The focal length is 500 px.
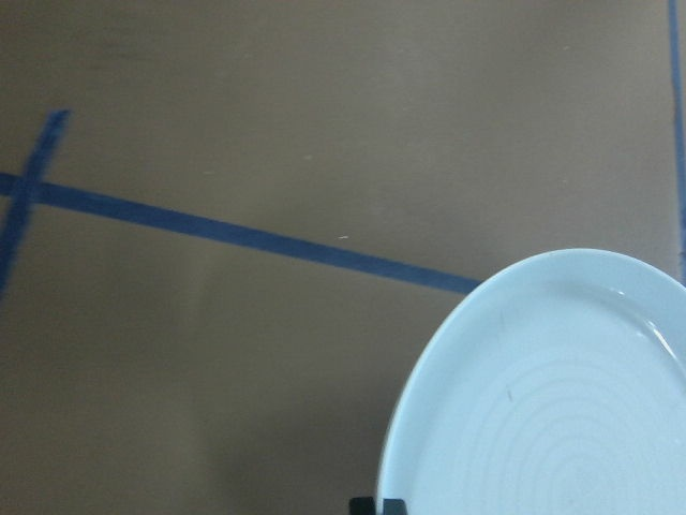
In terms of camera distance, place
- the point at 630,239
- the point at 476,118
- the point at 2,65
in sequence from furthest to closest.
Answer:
the point at 630,239, the point at 476,118, the point at 2,65

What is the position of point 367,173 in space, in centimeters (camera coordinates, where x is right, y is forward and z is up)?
(1.3, 27.3, 4.8)

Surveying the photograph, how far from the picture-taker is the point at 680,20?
41.3cm

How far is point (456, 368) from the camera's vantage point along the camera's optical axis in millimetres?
191

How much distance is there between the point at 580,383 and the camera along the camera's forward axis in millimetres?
209

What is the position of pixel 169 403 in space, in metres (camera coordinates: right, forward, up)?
(-0.075, 0.216, -0.062)

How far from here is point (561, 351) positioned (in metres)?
0.207

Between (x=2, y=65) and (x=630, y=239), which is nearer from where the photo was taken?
(x=2, y=65)

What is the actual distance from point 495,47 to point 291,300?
0.721ft

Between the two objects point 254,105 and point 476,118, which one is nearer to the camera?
point 254,105

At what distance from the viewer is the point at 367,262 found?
0.263 metres

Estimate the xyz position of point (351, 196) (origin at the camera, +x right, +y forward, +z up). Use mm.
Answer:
(4, 267, 34)

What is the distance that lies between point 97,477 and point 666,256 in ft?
1.214

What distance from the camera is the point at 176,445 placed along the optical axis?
0.213 metres

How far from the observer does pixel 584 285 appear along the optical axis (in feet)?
0.696

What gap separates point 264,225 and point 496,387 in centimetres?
13.0

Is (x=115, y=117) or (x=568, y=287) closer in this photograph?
(x=568, y=287)

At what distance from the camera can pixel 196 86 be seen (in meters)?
0.249

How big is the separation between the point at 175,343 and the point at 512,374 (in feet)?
0.473

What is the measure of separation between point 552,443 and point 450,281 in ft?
0.336

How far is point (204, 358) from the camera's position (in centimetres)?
22.4

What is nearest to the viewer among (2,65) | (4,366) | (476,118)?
(4,366)

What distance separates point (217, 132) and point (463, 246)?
14.8 cm
